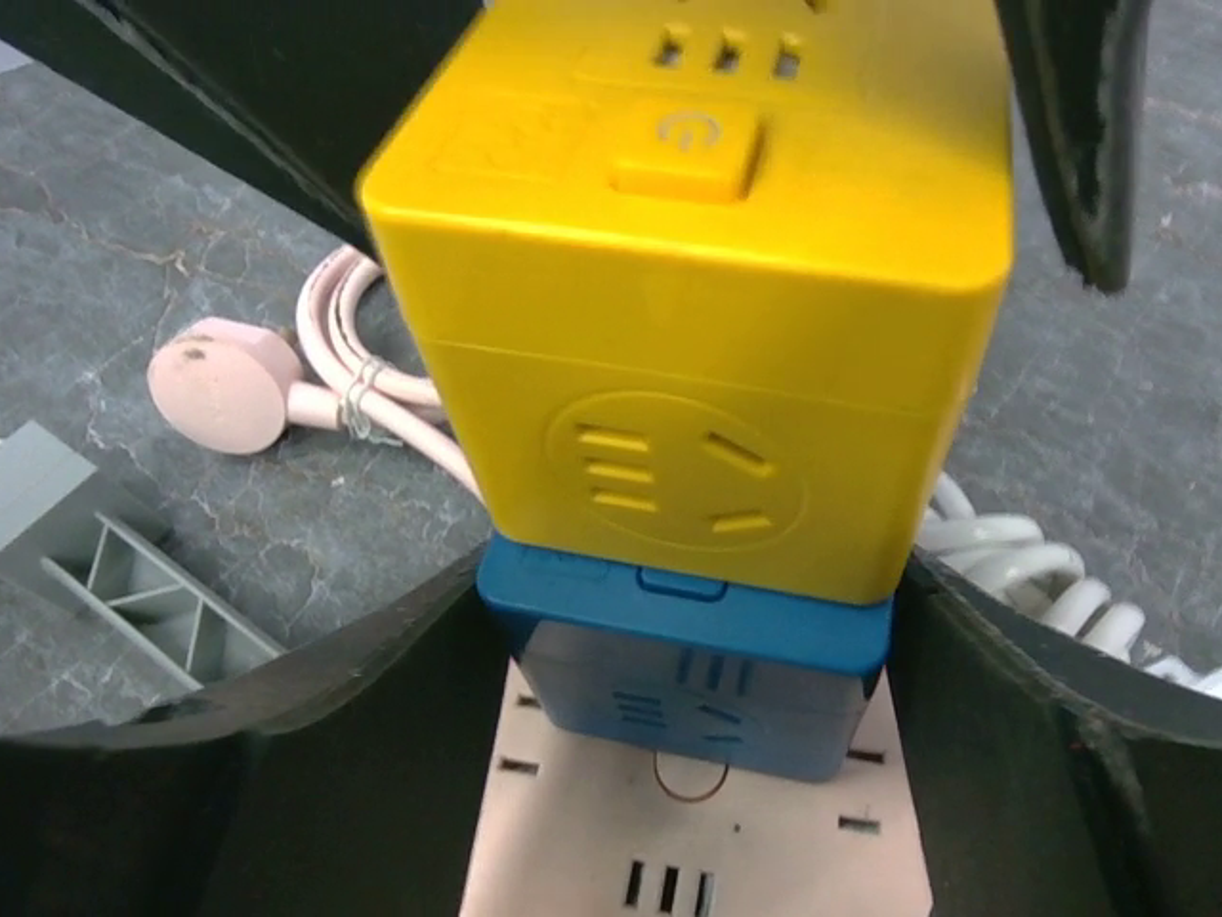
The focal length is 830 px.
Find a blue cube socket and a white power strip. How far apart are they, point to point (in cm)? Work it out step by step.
Blue cube socket: at (676, 663), depth ~ 11.9 cm
White power strip: at (592, 849), depth ~ 15.4 cm
Gap across the image ~ 4.7 cm
Depth gap = 15.4 - 11.9 = 3.5 cm
Total distance = sqrt(gap across the image**2 + depth gap**2) = sqrt(4.7**2 + 3.5**2) = 5.9 cm
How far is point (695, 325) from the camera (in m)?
0.07
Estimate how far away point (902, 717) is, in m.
0.13
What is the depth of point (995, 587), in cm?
17.8
